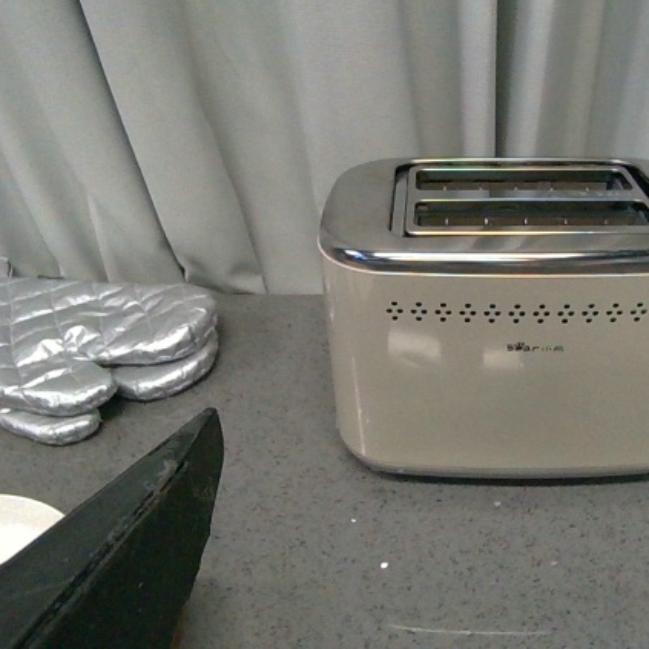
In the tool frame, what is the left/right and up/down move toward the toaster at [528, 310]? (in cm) You'd move 5.5 centimeters to the right and 10.9 centimeters down.
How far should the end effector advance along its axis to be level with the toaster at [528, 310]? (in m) Around 0.209 meters forward.
